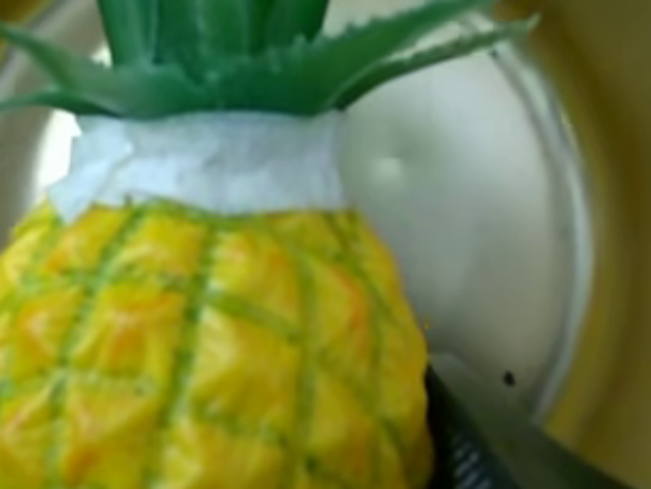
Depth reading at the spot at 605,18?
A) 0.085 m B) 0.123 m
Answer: B
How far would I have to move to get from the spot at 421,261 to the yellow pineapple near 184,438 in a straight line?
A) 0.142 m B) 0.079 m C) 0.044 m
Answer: B
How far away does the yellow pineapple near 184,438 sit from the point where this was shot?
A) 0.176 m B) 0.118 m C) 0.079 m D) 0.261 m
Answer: C
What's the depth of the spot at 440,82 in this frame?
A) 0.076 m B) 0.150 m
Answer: B
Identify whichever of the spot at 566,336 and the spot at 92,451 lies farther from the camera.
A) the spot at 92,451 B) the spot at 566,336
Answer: B
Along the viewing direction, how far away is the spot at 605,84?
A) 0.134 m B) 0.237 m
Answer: A
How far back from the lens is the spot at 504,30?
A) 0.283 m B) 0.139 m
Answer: B
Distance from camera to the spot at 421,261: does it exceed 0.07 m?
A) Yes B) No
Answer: A
